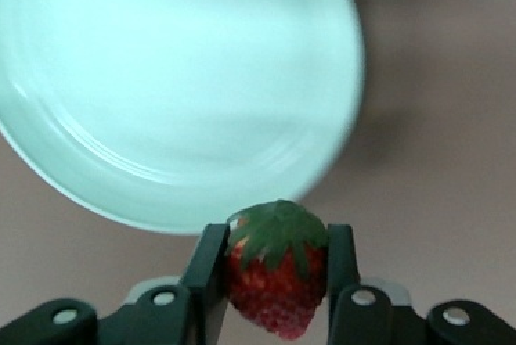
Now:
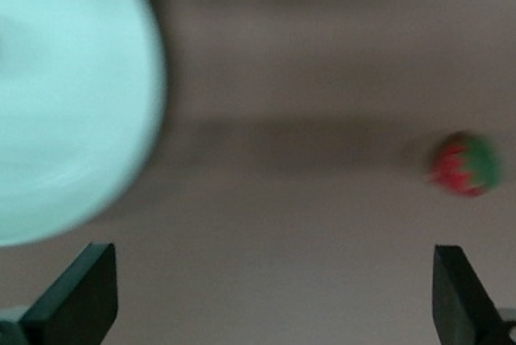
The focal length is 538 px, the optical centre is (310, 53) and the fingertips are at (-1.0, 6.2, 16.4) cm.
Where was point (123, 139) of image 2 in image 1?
[323, 132]
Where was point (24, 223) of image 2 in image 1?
[209, 213]
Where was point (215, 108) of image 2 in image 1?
[398, 104]
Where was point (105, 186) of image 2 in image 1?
[302, 177]
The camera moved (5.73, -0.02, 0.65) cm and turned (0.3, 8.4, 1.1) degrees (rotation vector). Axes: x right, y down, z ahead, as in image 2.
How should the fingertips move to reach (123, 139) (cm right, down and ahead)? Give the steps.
Match in image 1: (323, 132)
Lens distortion: small
With the camera's turn undone = (323, 132) rotated by (-0.3, -8.4, -1.1) degrees = (245, 136)
Shift in x = 245 - 123 = 122 px
Pixels from centre = 245 - 310 = -65 px
Depth = (focal length * move right - pixels from centre * move ahead) / shift = (538 * 5.73 - (-65) * 0.65) / 122 = (3082.74 - (-42.25)) / 122 = 3124.99 / 122 = 25.6 cm
Right of the camera = (x - centre x) * depth / focal length = (123 - 310) * 25.6 / 538 = -8.9 cm
Down from the camera = (y - centre y) * depth / focal length = (139 - 53) * 25.6 / 538 = 4.1 cm
From the fingertips = (right, down, depth) - fingertips = (-8.9, 4.1, 25.6) - (-1.0, 6.2, 16.4) = (-7.9, -2.1, 9.2) cm
Between the fingers? no
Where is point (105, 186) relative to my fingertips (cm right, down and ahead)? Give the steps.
Match in image 1: (302, 177)
Lens distortion: small
With the camera's turn undone = (302, 177) rotated by (-0.3, -8.4, -1.1) degrees = (225, 182)
Shift in x = 225 - 105 = 120 px
Pixels from centre = 225 - 310 = -85 px
Depth = (focal length * move right - pixels from centre * move ahead) / shift = (538 * 5.73 - (-85) * 0.65) / 120 = (3082.74 - (-55.25)) / 120 = 3137.99 / 120 = 26.1 cm
Right of the camera = (x - centre x) * depth / focal length = (105 - 310) * 26.1 / 538 = -9.9 cm
Down from the camera = (y - centre y) * depth / focal length = (186 - 53) * 26.1 / 538 = 6.5 cm
From the fingertips = (right, down, depth) - fingertips = (-9.9, 6.5, 26.1) - (-1.0, 6.2, 16.4) = (-8.9, 0.3, 9.7) cm
Between the fingers? no
